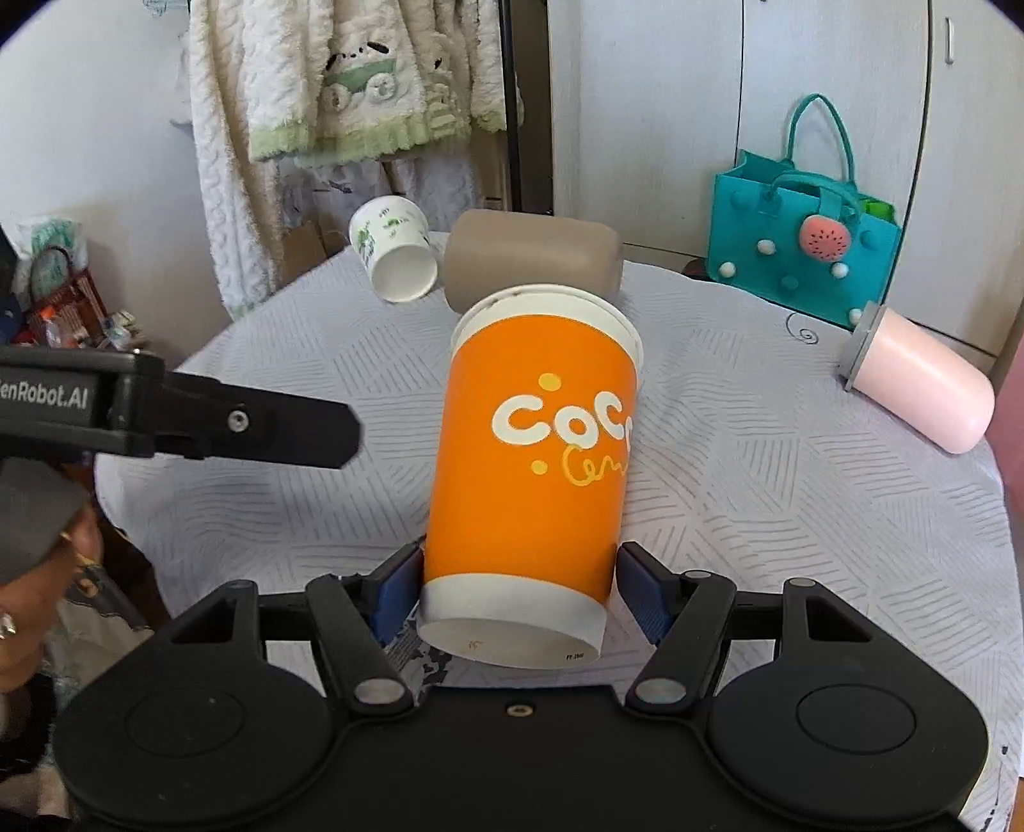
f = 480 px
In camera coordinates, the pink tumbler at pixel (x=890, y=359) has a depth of 22.2 cm.
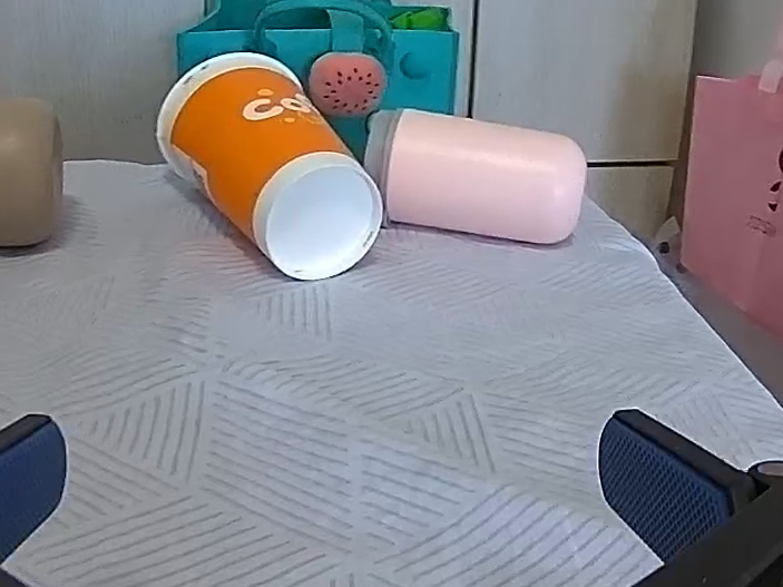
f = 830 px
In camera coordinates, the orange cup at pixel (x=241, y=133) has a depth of 39.7 cm.
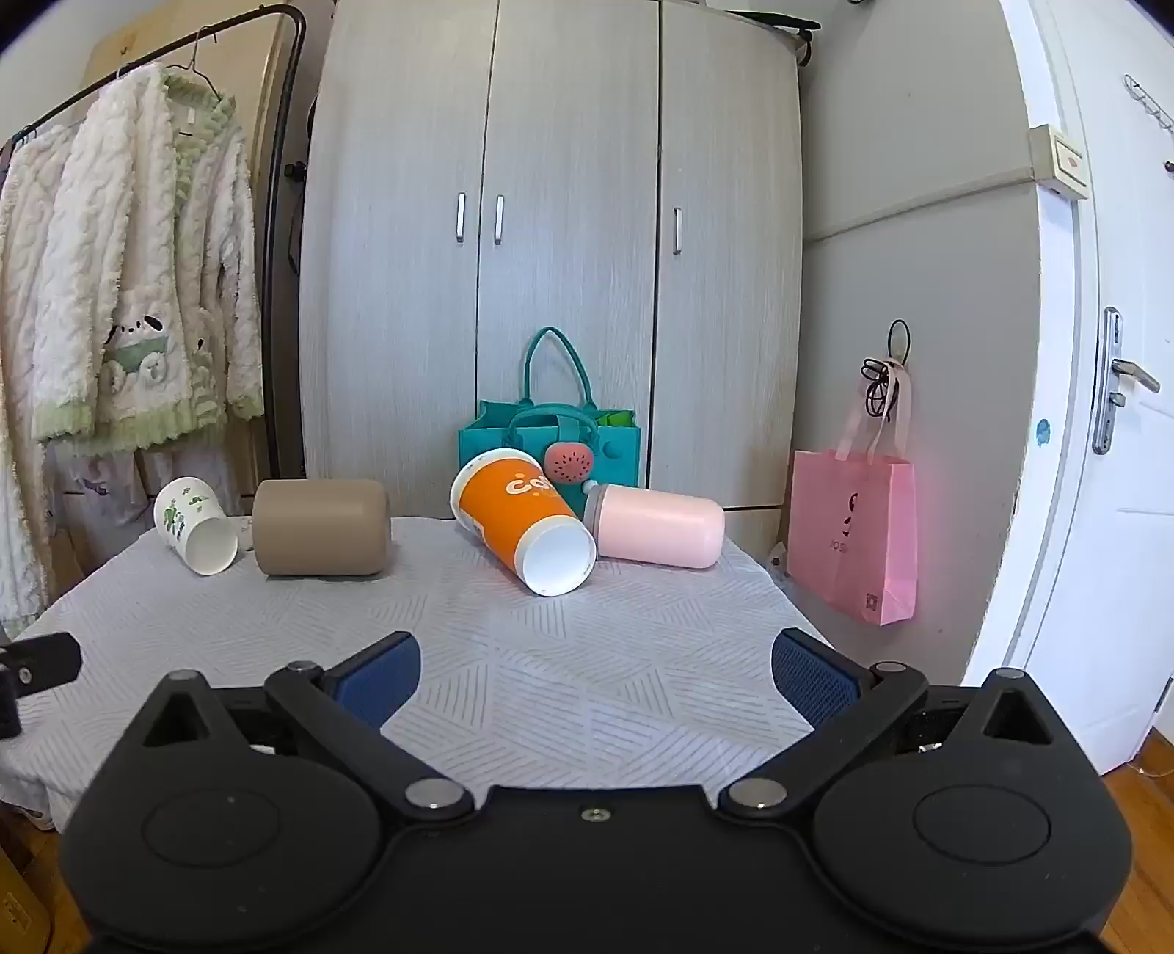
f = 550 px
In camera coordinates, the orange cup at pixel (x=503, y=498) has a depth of 41.4 cm.
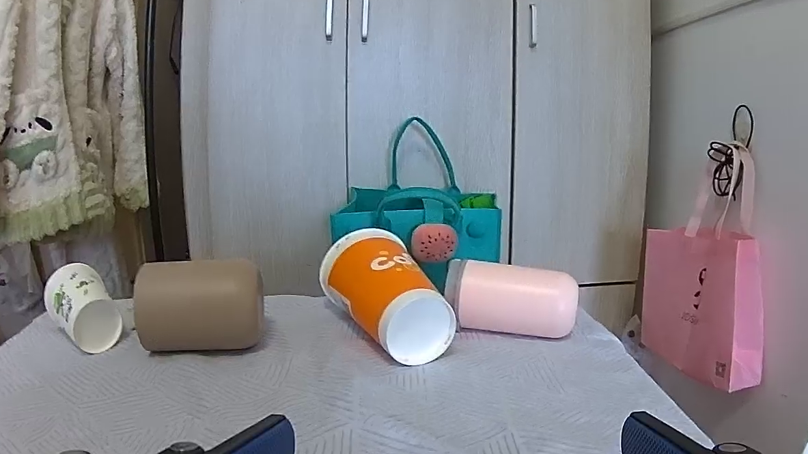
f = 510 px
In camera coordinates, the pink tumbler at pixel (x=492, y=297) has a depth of 43.2 cm.
